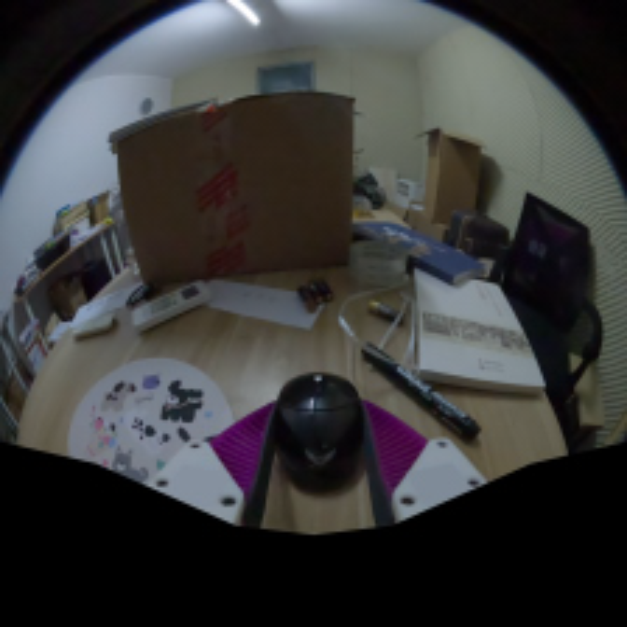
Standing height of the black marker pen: 1.6 cm.
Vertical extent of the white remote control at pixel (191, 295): 1.9 cm.
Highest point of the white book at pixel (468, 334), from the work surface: 1.8 cm.
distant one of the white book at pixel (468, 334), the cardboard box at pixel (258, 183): The cardboard box.
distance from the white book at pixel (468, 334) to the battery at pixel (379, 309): 12.2 cm.
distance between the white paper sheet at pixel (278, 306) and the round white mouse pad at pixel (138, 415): 23.3 cm.
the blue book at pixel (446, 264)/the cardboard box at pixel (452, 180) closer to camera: The blue book.
